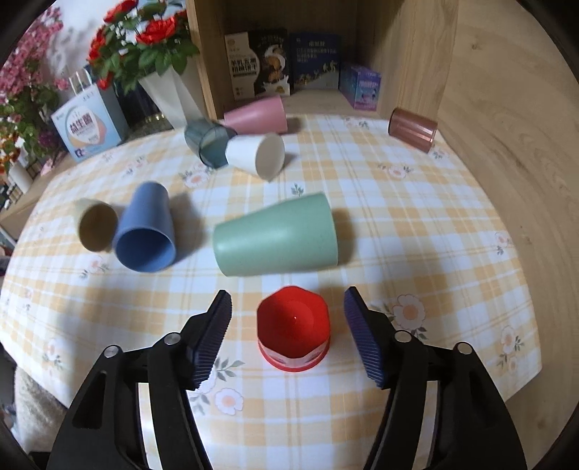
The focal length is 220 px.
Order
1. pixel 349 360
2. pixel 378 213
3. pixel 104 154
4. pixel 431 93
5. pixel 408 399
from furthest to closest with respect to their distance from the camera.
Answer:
pixel 104 154 → pixel 431 93 → pixel 378 213 → pixel 349 360 → pixel 408 399

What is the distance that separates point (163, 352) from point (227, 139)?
1.006 feet

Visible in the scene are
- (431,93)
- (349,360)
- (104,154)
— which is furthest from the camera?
(104,154)

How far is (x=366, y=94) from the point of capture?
47.2 centimetres

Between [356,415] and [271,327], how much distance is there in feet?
0.409

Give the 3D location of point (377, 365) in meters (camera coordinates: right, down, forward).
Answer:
(0.031, 0.042, 0.062)

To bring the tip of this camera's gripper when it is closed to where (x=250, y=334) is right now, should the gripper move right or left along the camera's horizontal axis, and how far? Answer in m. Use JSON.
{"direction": "left", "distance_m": 0.034}

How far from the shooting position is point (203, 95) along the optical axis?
0.382m

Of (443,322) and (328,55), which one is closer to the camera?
(443,322)

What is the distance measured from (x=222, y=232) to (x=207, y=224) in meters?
0.086

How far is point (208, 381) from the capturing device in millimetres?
166

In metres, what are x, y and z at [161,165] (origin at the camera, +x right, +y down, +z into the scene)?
(-0.235, -0.143, 0.359)

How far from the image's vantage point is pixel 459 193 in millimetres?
292

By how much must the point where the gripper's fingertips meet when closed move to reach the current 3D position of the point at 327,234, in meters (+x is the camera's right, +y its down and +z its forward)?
(0.032, -0.041, 0.047)

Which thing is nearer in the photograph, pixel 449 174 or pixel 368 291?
pixel 368 291

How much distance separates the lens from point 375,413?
0.464 ft

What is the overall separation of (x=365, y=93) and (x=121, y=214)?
619mm

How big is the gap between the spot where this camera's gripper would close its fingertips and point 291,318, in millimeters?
11

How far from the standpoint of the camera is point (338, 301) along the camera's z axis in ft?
0.680

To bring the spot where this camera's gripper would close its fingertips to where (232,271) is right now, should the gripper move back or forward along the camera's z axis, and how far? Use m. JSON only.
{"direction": "forward", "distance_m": 0.069}

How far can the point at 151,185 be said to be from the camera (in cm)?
24.5

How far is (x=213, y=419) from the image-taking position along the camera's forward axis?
0.144 meters

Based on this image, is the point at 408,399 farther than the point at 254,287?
No

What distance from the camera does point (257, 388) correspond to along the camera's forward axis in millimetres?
164

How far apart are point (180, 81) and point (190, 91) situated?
0.040m

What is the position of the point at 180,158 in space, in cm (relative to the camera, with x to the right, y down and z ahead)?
(-19.7, -15.4, 36.5)

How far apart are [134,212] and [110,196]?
22.0 centimetres
